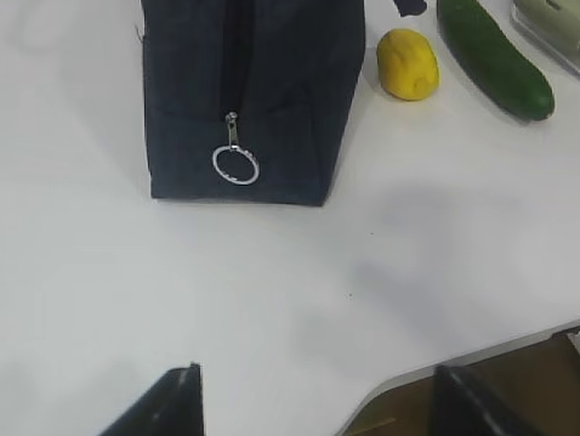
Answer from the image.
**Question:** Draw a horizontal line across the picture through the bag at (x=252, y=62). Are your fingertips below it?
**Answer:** Yes

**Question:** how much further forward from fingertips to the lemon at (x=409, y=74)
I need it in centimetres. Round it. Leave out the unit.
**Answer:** 44

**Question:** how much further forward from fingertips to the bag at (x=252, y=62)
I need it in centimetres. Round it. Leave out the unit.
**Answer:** 27

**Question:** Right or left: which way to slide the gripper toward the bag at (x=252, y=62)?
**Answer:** left

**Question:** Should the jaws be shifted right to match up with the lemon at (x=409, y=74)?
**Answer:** Yes

